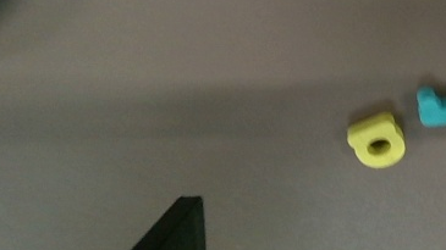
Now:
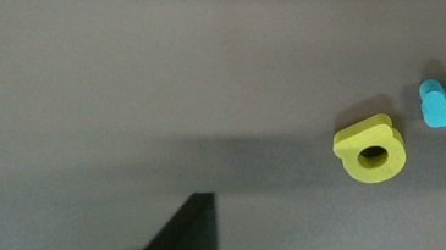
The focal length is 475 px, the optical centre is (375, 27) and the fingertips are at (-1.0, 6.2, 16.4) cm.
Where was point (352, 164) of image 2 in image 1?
[362, 151]
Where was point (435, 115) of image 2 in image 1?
[429, 116]
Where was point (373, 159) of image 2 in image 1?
[379, 149]
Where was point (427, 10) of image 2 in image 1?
[424, 33]
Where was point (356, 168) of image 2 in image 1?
[365, 155]
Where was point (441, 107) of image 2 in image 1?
[433, 110]
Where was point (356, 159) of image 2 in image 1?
[365, 148]
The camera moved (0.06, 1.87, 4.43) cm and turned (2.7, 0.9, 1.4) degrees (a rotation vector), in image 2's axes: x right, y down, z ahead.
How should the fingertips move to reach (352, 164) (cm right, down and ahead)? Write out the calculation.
Match in image 1: (362, 151)
Lens distortion: small
Without the rotation = (362, 151) rotated by (-2.7, -0.9, -1.4) degrees = (358, 176)
Parallax in y = 176 − 164 = 12 px
Pixels from centre = 176 − 27 = 149 px
Depth = (focal length × move down − pixels from centre × move ahead) ÷ parallax = (475 × 1.87 − 149 × 4.43) ÷ 12 = (888.25 − 660.07) ÷ 12 = 228.18 ÷ 12 = 19.0 cm
Right of the camera = (x − centre x) × depth ÷ focal length = (352 − 375) × 19.0 ÷ 475 = -0.9 cm
Down from the camera = (y − centre y) × depth ÷ focal length = (164 − 27) × 19.0 ÷ 475 = 5.5 cm
Offset = (right, down, depth) − fingertips = (-0.9, 5.5, 19.0) − (-1.0, 6.2, 16.4) = (0.1, -0.7, 2.6) cm
Would the fingertips close on that exact spot? no
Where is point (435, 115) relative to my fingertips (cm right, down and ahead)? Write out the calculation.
Match in image 1: (429, 116)
Lens distortion: small
Without the rotation = (429, 116) rotated by (-2.7, -0.9, -1.4) degrees = (424, 138)
Parallax in y = 138 − 115 = 23 px
Pixels from centre = 138 − 27 = 111 px
Depth = (focal length × move down − pixels from centre × move ahead) ÷ parallax = (475 × 1.87 − 111 × 4.43) ÷ 23 = (888.25 − 491.73) ÷ 23 = 396.52 ÷ 23 = 17.2 cm
Right of the camera = (x − centre x) × depth ÷ focal length = (435 − 375) × 17.2 ÷ 475 = 2.2 cm
Down from the camera = (y − centre y) × depth ÷ focal length = (115 − 27) × 17.2 ÷ 475 = 3.2 cm
Offset = (right, down, depth) − fingertips = (2.2, 3.2, 17.2) − (-1.0, 6.2, 16.4) = (3.2, -3.0, 0.8) cm
Would the fingertips close on that exact spot? no
